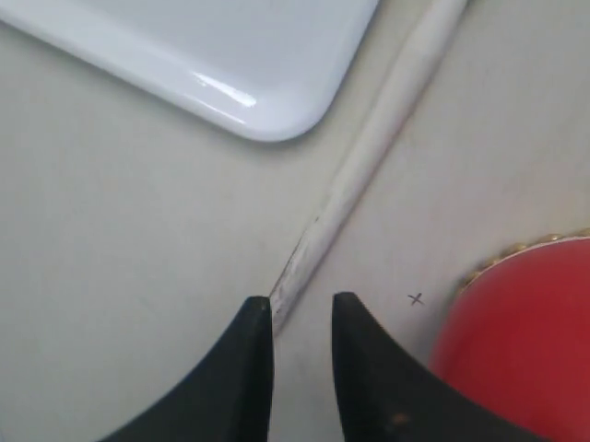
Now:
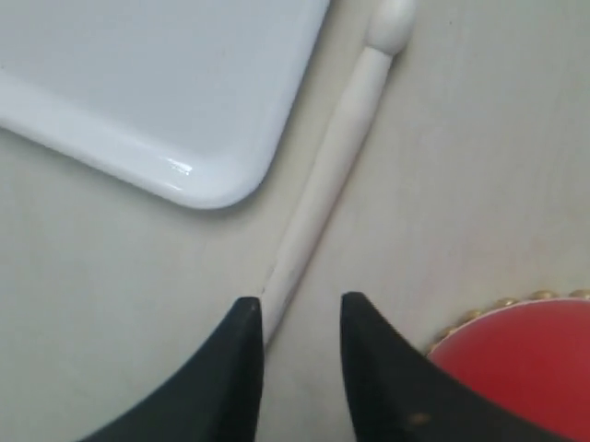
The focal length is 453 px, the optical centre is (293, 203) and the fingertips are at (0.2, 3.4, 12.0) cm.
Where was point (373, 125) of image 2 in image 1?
[443, 60]
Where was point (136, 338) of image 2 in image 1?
[196, 259]
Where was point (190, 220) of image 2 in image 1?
[250, 151]
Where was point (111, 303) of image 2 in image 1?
[172, 226]
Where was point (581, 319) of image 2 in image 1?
out of view
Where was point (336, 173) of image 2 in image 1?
[398, 110]
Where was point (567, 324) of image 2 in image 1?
out of view
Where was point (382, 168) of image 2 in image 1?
[444, 106]
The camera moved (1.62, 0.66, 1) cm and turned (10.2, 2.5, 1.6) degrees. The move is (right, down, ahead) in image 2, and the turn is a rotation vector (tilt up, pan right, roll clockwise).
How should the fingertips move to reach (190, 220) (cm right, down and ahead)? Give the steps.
In image 1: (250, 151)
Lens distortion: small
Corrected for the turn = (250, 151) rotated by (-10.2, -2.5, -1.6) degrees = (230, 233)
Parallax in x = 230 - 190 = 40 px
Pixels from centre = 230 - 293 = -63 px
Depth = (focal length × move right - pixels from centre × move ahead) / parallax = (453 × 1.62 - (-63) × 1) / 40 = (733.86 - (-63)) / 40 = 796.86 / 40 = 19.9 cm
Right of the camera = (x - centre x) × depth / focal length = (190 - 293) × 19.9 / 453 = -4.5 cm
Down from the camera = (y - centre y) × depth / focal length = (220 - 203) × 19.9 / 453 = 0.7 cm
From the fingertips = (right, down, depth) - fingertips = (-4.5, 0.7, 19.9) - (0.2, 3.4, 12.0) = (-4.7, -2.7, 7.9) cm
Between the fingers? no
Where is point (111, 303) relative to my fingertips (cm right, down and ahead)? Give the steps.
In image 1: (172, 226)
Lens distortion: small
Corrected for the turn = (172, 226) rotated by (-10.2, -2.5, -1.6) degrees = (149, 313)
Parallax in x = 149 - 111 = 38 px
Pixels from centre = 149 - 293 = -144 px
Depth = (focal length × move right - pixels from centre × move ahead) / parallax = (453 × 1.62 - (-144) × 1) / 38 = (733.86 - (-144)) / 38 = 877.86 / 38 = 23.1 cm
Right of the camera = (x - centre x) × depth / focal length = (111 - 293) × 23.1 / 453 = -9.3 cm
Down from the camera = (y - centre y) × depth / focal length = (303 - 203) × 23.1 / 453 = 5.1 cm
From the fingertips = (right, down, depth) - fingertips = (-9.3, 5.1, 23.1) - (0.2, 3.4, 12.0) = (-9.5, 1.7, 11.1) cm
Between the fingers? no
